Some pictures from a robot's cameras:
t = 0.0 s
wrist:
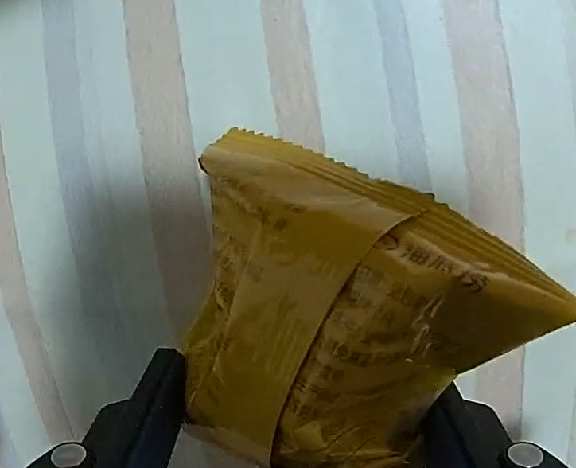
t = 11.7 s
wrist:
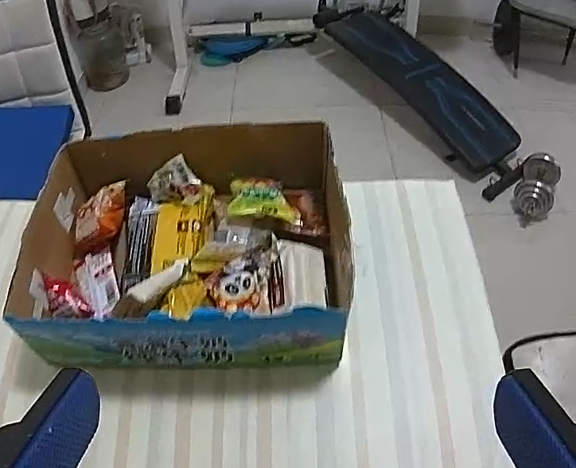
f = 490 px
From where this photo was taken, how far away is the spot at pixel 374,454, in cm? 44.0 centimeters
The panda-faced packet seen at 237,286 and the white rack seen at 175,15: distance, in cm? 175.6 centimeters
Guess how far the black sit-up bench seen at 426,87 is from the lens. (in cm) 161.3 centimeters
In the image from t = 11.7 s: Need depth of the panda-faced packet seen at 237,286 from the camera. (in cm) 51.6 centimeters
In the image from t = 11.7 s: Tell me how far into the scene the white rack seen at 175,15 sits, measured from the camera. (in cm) 191.0 centimeters
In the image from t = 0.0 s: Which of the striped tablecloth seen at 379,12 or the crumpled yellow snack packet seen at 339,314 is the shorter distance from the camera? the crumpled yellow snack packet
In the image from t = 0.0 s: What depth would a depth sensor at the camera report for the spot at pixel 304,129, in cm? 11.6 centimeters
